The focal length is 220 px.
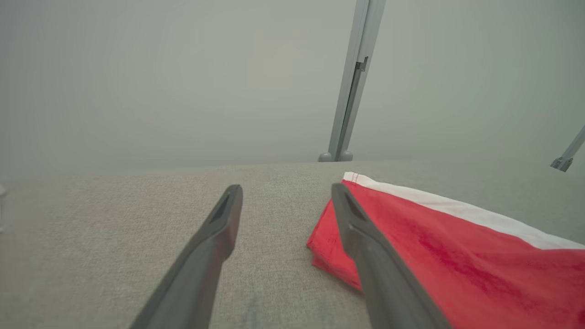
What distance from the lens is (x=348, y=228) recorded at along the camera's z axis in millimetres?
82

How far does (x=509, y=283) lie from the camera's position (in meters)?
0.163

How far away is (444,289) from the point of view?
16.5 cm

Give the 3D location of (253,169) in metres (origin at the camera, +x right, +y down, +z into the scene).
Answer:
(-0.057, -0.009, 0.323)

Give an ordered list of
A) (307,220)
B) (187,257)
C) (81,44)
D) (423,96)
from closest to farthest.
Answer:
(187,257), (307,220), (81,44), (423,96)

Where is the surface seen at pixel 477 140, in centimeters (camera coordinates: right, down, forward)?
(63.9, -12.3, 75.6)

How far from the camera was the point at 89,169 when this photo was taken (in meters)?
0.549

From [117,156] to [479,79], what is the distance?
1.017 meters

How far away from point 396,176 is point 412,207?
110mm

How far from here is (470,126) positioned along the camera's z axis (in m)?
0.721

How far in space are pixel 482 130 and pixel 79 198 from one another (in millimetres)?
1026

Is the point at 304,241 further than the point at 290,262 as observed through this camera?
Yes

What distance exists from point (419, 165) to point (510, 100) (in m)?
0.615

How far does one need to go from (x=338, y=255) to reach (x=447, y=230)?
0.118 m

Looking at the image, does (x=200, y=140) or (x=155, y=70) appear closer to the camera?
(x=155, y=70)

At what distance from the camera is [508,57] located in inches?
24.03

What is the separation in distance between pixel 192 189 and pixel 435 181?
34.4 cm

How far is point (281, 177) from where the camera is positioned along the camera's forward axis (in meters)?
0.306

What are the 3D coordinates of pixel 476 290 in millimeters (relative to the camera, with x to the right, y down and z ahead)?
(140, 88, 165)

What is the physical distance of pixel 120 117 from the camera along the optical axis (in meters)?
0.503

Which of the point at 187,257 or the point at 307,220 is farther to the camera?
the point at 307,220

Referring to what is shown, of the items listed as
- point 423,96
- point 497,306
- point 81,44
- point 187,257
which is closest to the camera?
point 187,257

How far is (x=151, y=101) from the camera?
499 mm
